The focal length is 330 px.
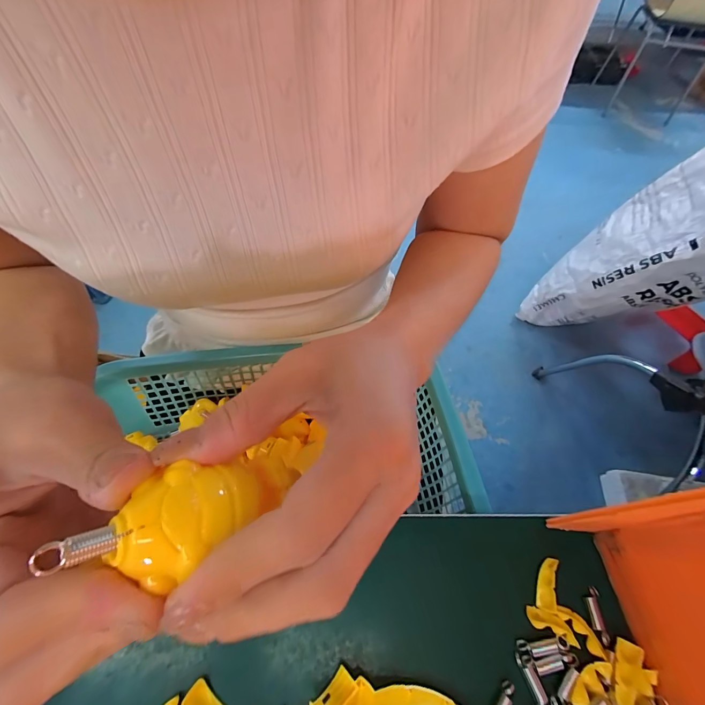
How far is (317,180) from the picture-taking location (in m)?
0.15

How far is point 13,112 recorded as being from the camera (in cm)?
11.8

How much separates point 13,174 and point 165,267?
6.2cm

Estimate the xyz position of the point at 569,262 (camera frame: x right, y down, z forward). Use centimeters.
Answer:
(71.1, -29.4, 108.8)

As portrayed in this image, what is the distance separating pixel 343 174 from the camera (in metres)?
0.15

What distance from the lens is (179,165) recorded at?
5.38 inches

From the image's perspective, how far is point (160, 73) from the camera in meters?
0.11

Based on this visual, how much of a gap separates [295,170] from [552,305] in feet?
3.91

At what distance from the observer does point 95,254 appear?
0.16 meters

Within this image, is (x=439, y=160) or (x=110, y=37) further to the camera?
(x=439, y=160)

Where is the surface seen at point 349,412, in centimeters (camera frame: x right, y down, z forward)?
(-0.1, 2.1, 11.7)

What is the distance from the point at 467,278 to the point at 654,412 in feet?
4.03

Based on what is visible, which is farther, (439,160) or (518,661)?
(518,661)

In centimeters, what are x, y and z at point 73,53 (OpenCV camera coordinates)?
(-8.9, -9.5, 10.6)

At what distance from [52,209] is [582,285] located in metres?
1.22

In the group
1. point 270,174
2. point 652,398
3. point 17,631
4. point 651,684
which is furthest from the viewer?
point 652,398

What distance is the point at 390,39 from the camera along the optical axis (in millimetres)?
126

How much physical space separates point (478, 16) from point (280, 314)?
0.746ft

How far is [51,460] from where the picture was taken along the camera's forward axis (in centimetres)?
11.7

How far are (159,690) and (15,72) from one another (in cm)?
28.4

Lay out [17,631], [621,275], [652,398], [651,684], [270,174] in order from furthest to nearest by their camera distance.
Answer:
[652,398], [621,275], [651,684], [270,174], [17,631]

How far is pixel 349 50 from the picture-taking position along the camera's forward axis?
123 millimetres

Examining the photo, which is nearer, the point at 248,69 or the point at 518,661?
the point at 248,69
